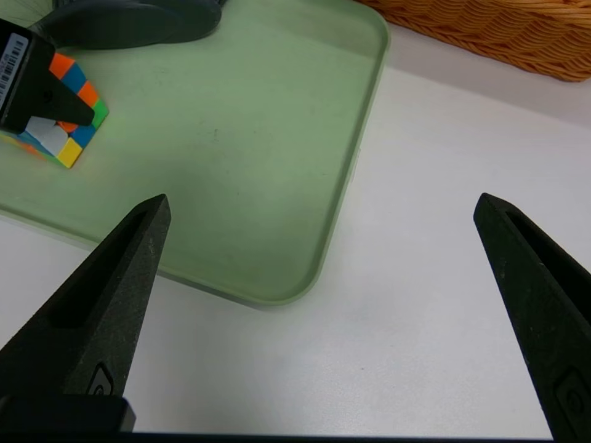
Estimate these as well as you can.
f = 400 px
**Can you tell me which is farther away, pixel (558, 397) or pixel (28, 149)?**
pixel (28, 149)

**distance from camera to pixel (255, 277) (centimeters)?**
27.9

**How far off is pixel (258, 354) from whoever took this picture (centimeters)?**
26.6

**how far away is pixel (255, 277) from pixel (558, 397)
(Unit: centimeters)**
21.7

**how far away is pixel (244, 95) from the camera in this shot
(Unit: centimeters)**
32.2

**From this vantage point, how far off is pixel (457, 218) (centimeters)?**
30.6

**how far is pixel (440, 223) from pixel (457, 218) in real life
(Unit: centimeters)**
1.5

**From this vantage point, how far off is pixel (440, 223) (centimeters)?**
30.3

